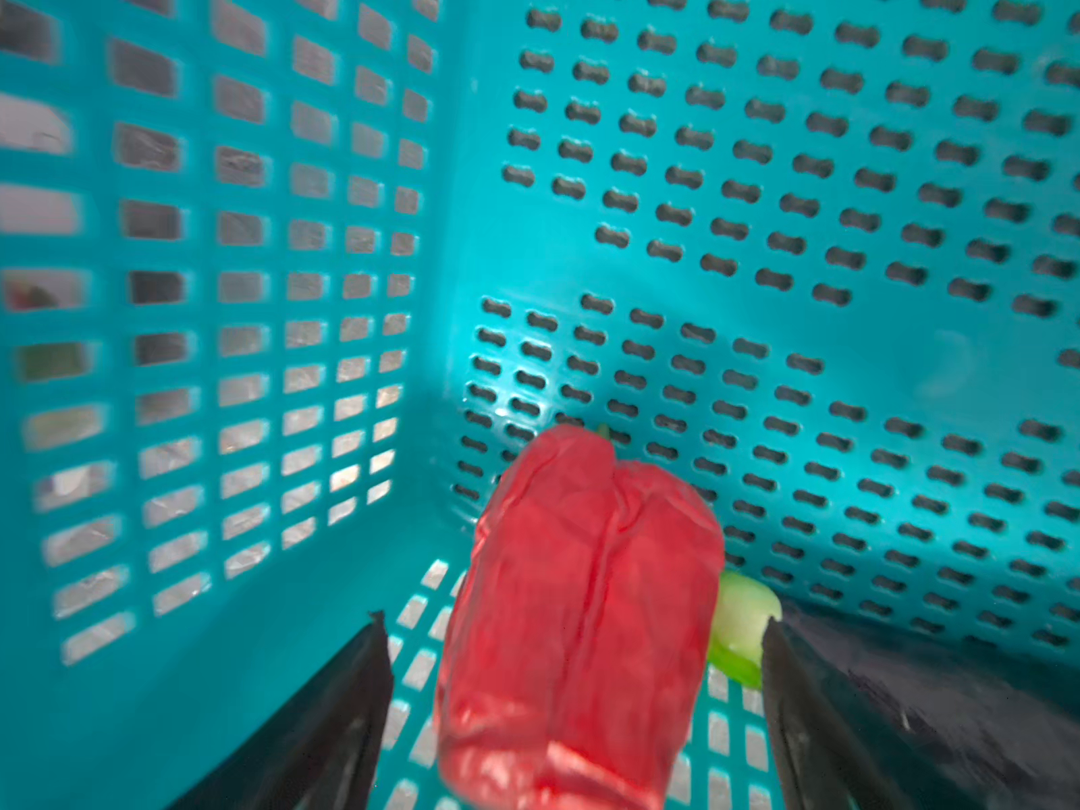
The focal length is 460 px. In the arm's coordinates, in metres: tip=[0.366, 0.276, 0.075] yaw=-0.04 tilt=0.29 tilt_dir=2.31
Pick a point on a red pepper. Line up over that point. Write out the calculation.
Red pepper: at (574, 662)
Where the gripper would land: (568, 650)
Error right in the picture ≈ 0.003 m
Error up in the picture ≈ 0.005 m (measured in the arm's xy plane; from this camera angle, the point appears below the landing spot)
Picture right, in the arm's axes = (cos(yaw), sin(yaw)) = (cos(-0.04), sin(-0.04)) = (0.999, -0.040)
Picture up, in the arm's axes = (-sin(yaw), cos(yaw)) = (0.040, 0.999)
Move = error right × picture right + error up × picture up = 0.003 × (0.999, -0.040) + 0.005 × (0.040, 0.999) = (0.003, 0.005) m
Goal = tip + move = (0.366, 0.276) + (0.003, 0.005) = (0.369, 0.281) m
Distance to move = √(0.003² + 0.005²) = 0.006 m
Already lined up (within 0.02 m)? 0.006 < 0.02, so yes
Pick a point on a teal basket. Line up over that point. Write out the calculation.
Teal basket: at (312, 243)
Where the gripper would land: (568, 650)
Error right in the picture ≈ -0.061 m
Error up in the picture ≈ 0.077 m
Picture right, in the arm's axes = (cos(yaw), sin(yaw)) = (cos(-0.04), sin(-0.04)) = (0.999, -0.040)
Picture up, in the arm's axes = (-sin(yaw), cos(yaw)) = (0.040, 0.999)
Move = error right × picture right + error up × picture up = -0.061 × (0.999, -0.040) + 0.077 × (0.040, 0.999) = (-0.058, 0.079) m
Goal = tip + move = (0.366, 0.276) + (-0.058, 0.079) = (0.308, 0.355) m
Distance to move = √((-0.058)² + 0.079²) = 0.098 m
Already lined up (within 0.02 m)? 0.098 ≥ 0.02, so no
